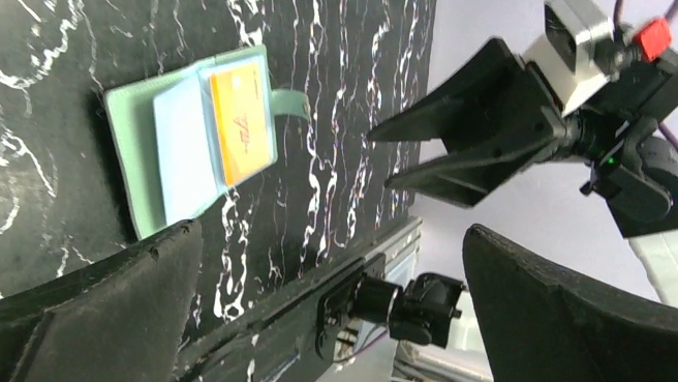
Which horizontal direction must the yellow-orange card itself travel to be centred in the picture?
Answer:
right
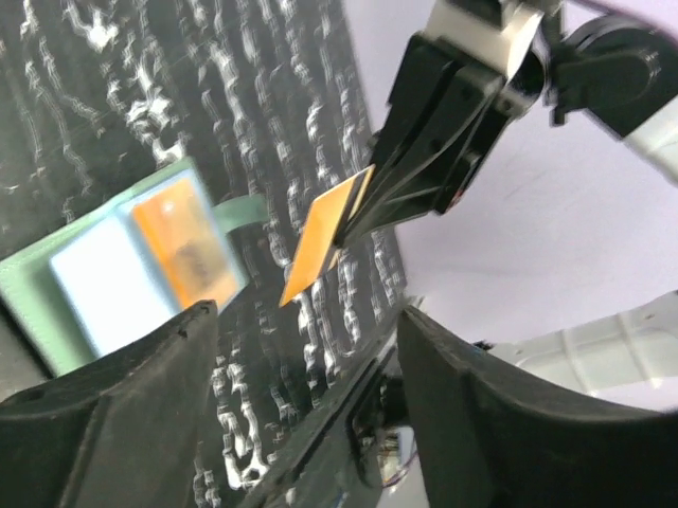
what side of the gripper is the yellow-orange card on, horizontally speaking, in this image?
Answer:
left
